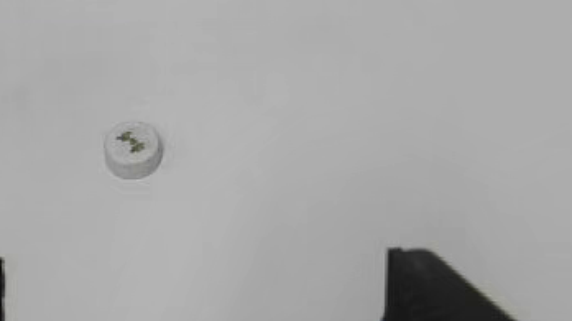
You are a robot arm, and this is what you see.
- Quick check: is the white cap @ (130, 145) narrow enough for fingers that open to 5 centimeters? (yes/no)
= Yes.
- answer left or right: which way must the white cap @ (130, 145) move to be horizontally centred in the image?
= right
